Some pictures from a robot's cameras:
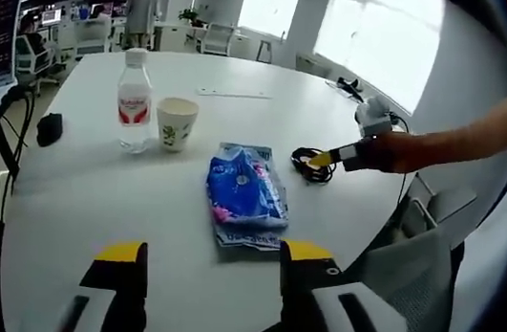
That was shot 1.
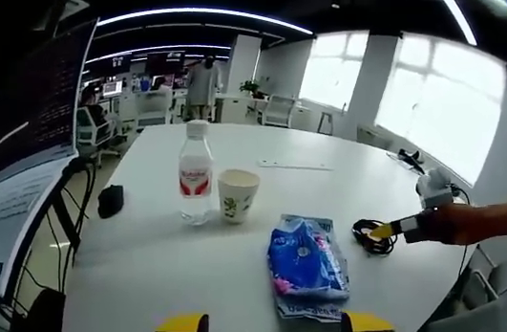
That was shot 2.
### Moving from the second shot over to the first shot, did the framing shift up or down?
down

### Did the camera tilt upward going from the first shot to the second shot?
yes

